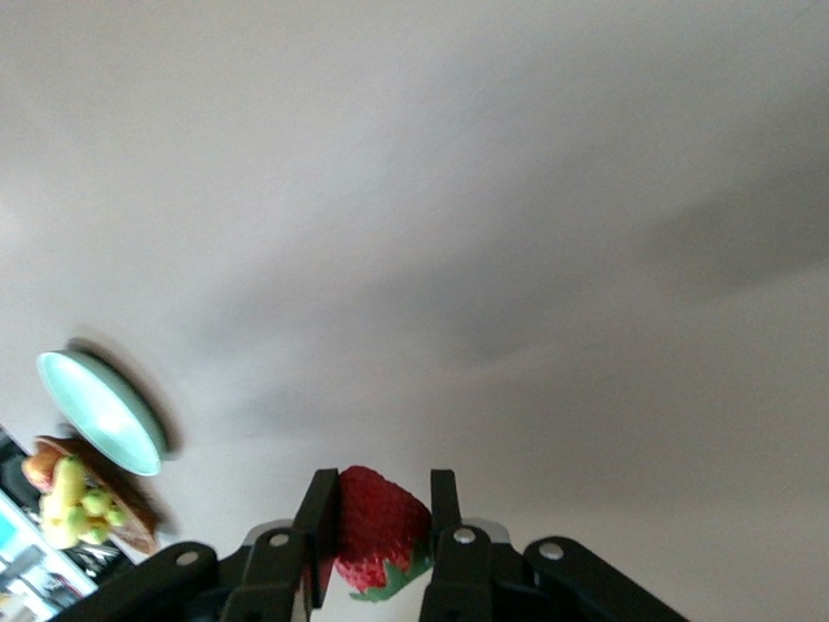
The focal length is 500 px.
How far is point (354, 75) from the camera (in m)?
0.246
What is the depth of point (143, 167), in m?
0.361
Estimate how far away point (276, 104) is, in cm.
27.6
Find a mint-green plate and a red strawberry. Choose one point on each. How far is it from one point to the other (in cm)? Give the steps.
Mint-green plate: at (101, 404), depth: about 64.1 cm
Red strawberry: at (384, 524), depth: about 14.8 cm
Difference across the image: about 40.2 cm
Depth difference = 64.1 - 14.8 = 49.3 cm
Straight-line distance = sqrt(difference across the image^2 + depth difference^2) = sqrt(40.2^2 + 49.3^2) = 63.6 cm
